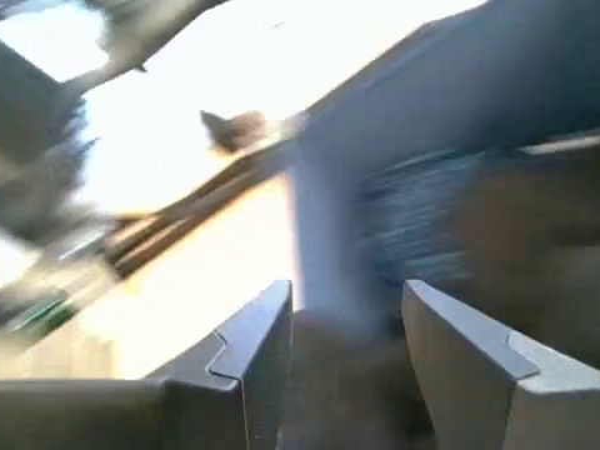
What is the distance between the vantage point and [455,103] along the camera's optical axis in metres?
0.33

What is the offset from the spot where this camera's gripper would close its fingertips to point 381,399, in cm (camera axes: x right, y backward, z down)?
(4.8, -18.8, 11.0)

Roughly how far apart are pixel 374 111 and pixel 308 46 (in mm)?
545

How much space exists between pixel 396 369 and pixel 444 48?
0.776 ft

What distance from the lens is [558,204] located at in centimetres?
28.5

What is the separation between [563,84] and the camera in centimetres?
32.8

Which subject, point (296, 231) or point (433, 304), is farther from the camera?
point (296, 231)

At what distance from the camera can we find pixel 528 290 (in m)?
0.27

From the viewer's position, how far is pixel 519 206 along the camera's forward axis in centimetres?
29.7

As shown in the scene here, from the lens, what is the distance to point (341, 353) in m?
0.30

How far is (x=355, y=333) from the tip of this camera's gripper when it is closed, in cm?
20.6

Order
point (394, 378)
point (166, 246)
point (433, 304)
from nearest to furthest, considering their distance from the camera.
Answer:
point (433, 304), point (394, 378), point (166, 246)

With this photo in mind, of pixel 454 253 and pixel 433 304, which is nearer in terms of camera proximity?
pixel 433 304

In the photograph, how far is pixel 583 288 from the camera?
25.3 centimetres

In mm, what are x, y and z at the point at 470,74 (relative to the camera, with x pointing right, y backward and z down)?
(132, -309, -116)

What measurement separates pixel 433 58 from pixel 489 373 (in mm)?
281

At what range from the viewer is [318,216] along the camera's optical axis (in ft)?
1.15

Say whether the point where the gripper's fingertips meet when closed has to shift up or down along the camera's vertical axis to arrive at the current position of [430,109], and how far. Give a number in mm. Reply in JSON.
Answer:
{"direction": "up", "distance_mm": 113}

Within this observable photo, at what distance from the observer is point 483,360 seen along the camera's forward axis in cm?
6.5

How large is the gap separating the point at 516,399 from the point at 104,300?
866mm

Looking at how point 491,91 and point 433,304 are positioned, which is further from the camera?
point 491,91

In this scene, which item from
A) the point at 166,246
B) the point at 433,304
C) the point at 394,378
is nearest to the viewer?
the point at 433,304

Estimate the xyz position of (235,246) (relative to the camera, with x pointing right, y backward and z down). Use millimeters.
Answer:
(-107, -679, 37)

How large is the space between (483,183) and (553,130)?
10.7 cm

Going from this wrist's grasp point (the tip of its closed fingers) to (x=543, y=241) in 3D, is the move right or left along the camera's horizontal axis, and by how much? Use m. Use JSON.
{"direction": "right", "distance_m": 0.157}

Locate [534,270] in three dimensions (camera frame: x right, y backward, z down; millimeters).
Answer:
(160, -272, 31)

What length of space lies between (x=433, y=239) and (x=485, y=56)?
143 mm
